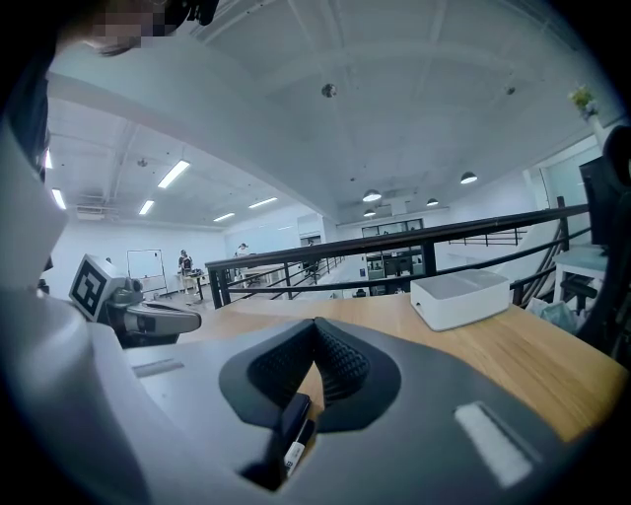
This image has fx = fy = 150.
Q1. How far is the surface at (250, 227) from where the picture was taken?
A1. 19.4 feet

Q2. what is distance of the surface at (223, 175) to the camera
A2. 11.9 feet

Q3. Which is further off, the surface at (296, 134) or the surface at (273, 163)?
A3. the surface at (296, 134)

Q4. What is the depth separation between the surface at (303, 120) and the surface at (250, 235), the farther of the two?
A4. 10.9 feet

